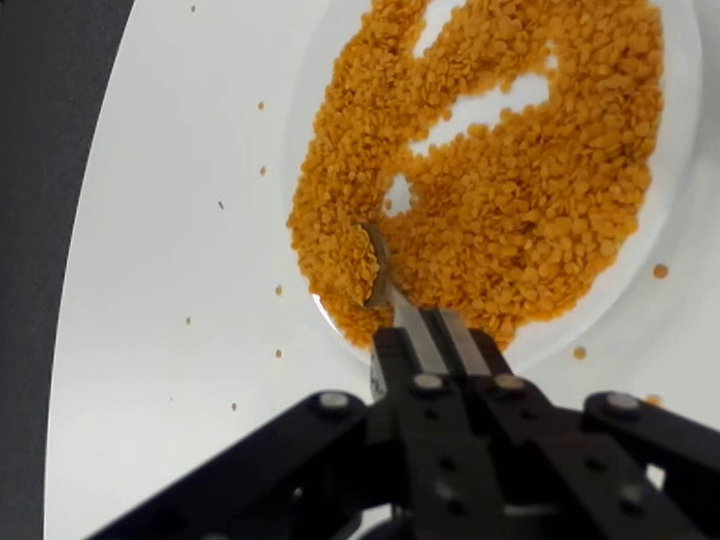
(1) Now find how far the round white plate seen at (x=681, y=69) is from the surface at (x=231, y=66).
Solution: ~0.268 m
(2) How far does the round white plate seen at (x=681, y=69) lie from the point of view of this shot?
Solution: ~0.197 m
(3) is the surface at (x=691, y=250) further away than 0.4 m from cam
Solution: no
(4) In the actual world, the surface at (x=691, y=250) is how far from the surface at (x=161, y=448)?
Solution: ~0.355 m
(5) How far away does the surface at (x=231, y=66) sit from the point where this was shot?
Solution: ~0.396 m
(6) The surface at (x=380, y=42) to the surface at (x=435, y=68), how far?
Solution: ~0.040 m
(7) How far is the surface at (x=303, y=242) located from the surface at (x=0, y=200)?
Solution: ~3.670 m
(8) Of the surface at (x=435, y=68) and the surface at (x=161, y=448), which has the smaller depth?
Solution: the surface at (x=435, y=68)
